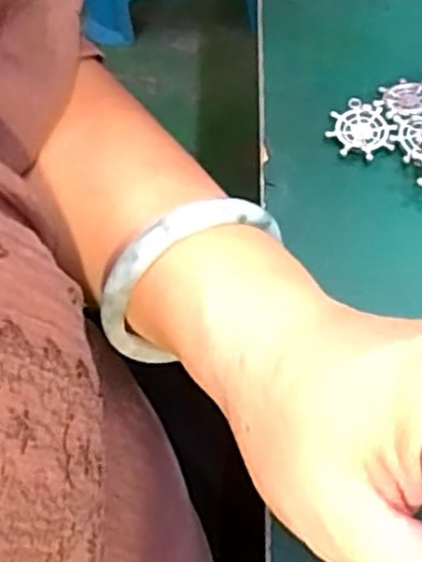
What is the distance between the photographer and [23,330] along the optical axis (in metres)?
0.205

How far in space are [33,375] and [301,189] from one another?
16.2 cm

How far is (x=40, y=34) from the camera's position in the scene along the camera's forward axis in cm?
26.7

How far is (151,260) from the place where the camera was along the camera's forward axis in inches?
9.07

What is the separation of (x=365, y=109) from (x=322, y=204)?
2.15 inches

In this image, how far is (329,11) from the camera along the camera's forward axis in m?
0.371

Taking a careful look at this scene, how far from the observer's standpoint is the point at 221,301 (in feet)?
0.704

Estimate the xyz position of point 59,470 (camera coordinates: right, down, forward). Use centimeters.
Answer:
(-3.7, 4.7, 20.1)

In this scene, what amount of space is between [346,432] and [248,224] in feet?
0.300

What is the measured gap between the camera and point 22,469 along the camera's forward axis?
0.618 ft

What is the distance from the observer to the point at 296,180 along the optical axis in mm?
323

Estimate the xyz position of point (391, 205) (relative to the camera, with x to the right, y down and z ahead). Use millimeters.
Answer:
(83, -35, 313)

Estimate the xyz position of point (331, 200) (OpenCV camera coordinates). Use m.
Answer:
(0.056, -0.038, 0.318)

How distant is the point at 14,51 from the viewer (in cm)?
26.6

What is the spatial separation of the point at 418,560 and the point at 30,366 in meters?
0.109

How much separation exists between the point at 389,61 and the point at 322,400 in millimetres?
231

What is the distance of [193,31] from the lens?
1.375 meters

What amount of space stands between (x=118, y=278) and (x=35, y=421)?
54 millimetres
